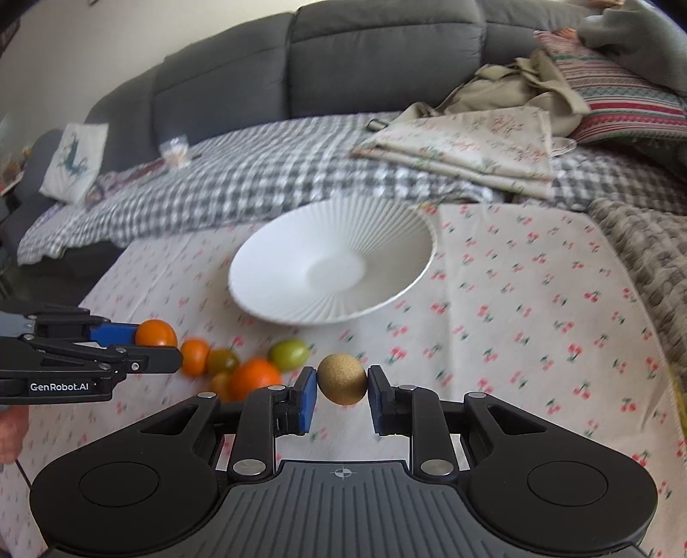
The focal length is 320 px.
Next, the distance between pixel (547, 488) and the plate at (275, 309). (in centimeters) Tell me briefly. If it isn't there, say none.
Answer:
About 26.2 cm.
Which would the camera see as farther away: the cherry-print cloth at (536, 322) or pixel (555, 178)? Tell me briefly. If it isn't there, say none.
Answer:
Pixel (555, 178) is the farther one.
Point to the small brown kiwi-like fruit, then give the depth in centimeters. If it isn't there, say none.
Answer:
(342, 379), 13.2 cm
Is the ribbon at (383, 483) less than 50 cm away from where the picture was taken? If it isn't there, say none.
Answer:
none
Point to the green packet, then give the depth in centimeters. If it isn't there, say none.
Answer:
none
